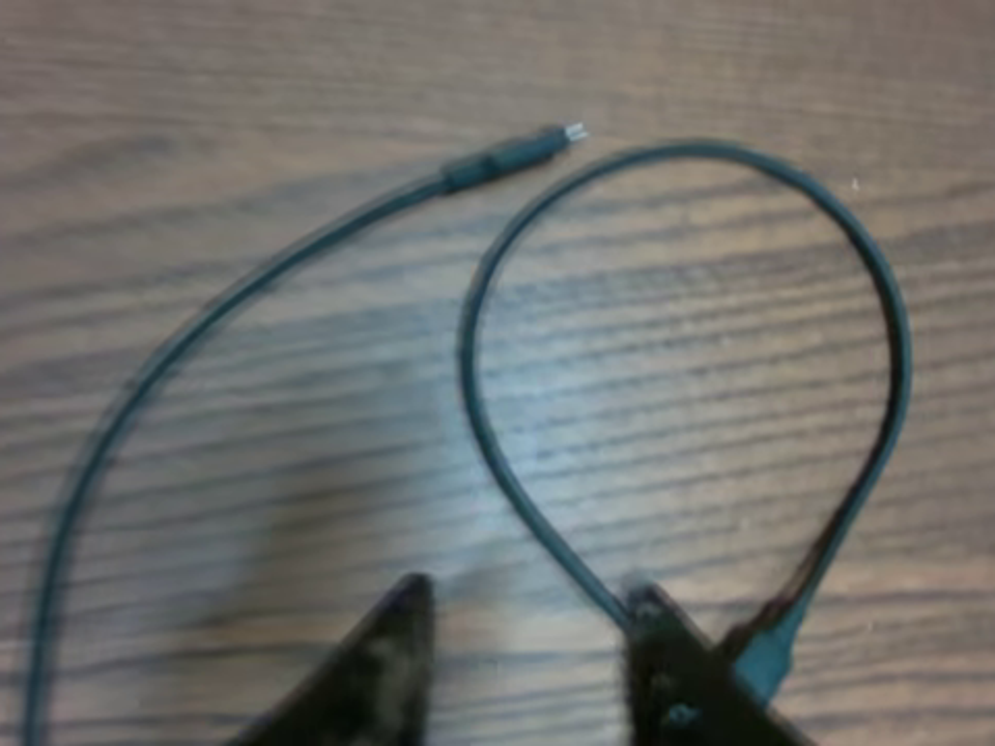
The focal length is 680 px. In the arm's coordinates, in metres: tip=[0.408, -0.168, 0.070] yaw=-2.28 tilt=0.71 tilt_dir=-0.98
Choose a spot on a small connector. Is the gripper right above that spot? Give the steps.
Small connector: at (521, 154)
Spot straight below the gripper: (466, 575)
Offset right in the picture: about 0.011 m
Offset up in the picture: about 0.112 m
Picture right, in the arm's axes = (cos(yaw), sin(yaw)) = (cos(-2.28), sin(-2.28)) = (-0.651, -0.759)
Picture up, in the arm's axes = (-sin(yaw), cos(yaw)) = (0.759, -0.651)
Move = offset right * picture right + offset up * picture up = 0.011 * (-0.651, -0.759) + 0.112 * (0.759, -0.651) = (0.078, -0.081) m
Goal = tip + move = (0.408, -0.168) + (0.078, -0.081) = (0.486, -0.249) m
Length of the move = sqrt(0.078^2 + (-0.081)^2) = 0.112 m
Lined up (within 0.02 m)? 0.112 >= 0.02, so no
